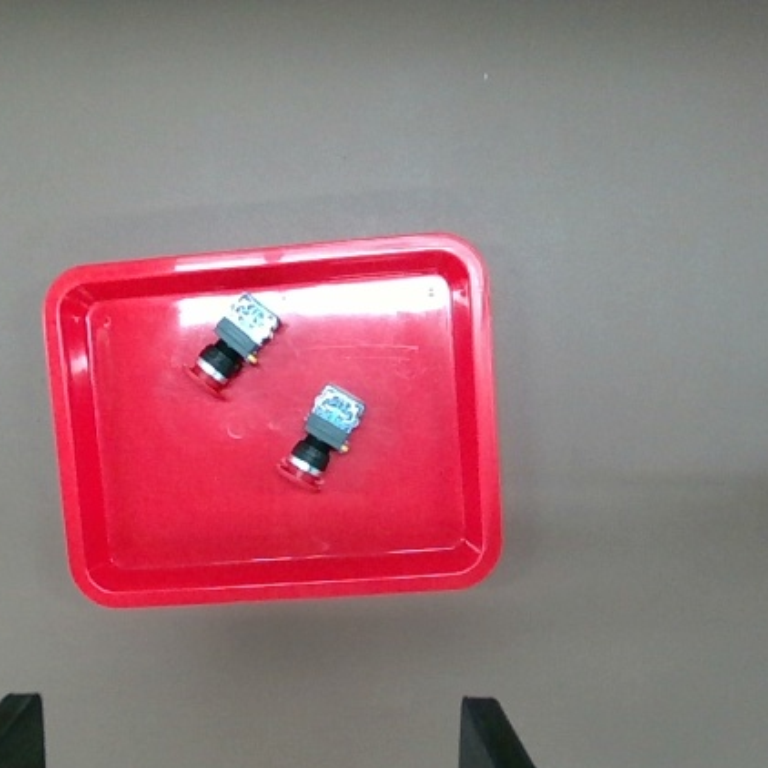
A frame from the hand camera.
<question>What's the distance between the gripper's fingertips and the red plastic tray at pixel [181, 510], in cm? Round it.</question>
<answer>~41 centimeters</answer>
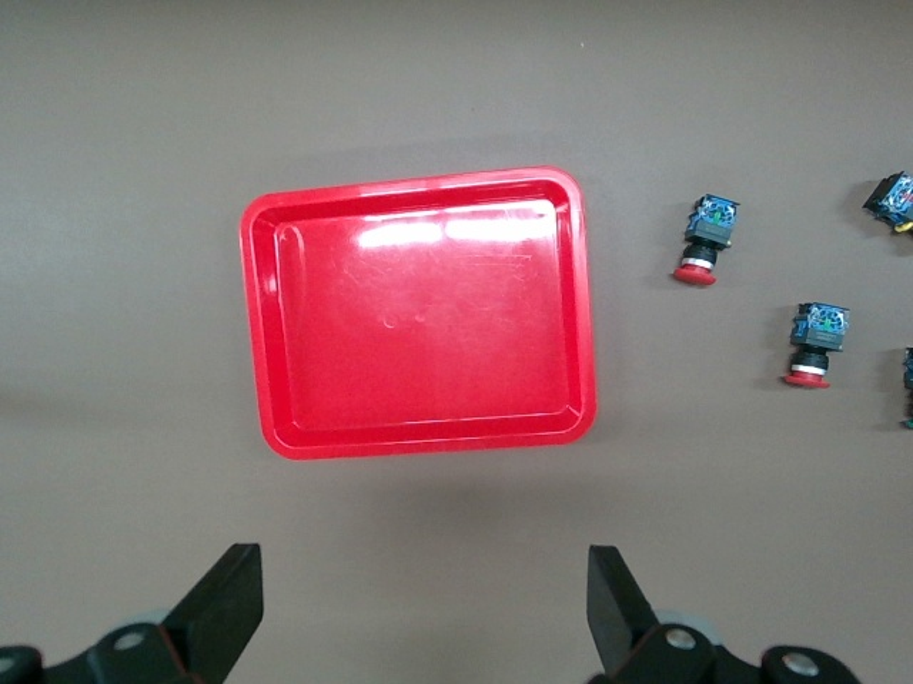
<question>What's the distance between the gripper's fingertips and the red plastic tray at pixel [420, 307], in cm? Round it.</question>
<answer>~41 centimeters</answer>
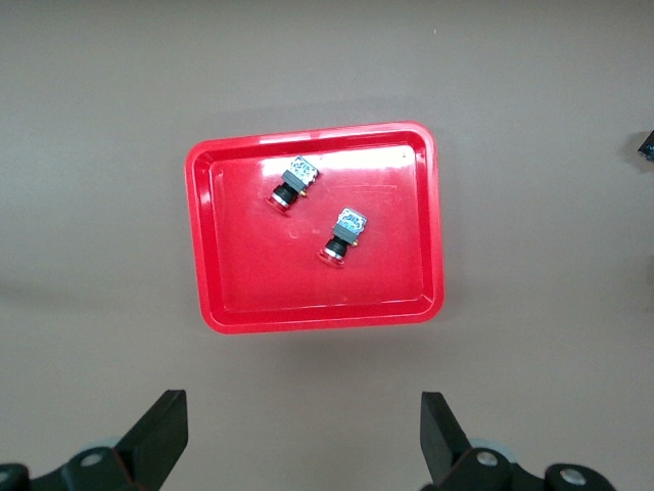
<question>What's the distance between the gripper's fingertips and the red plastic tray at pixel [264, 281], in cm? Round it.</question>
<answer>~41 centimeters</answer>
